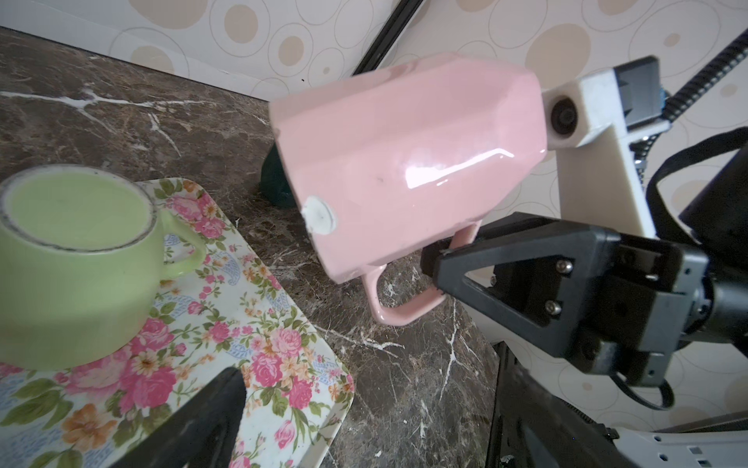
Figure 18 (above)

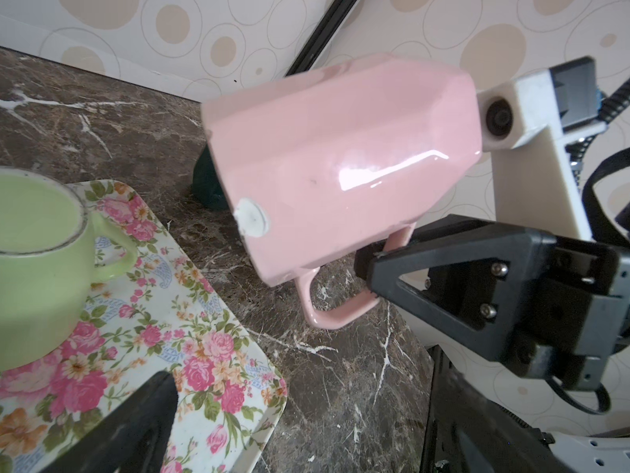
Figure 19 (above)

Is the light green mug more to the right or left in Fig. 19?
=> Left.
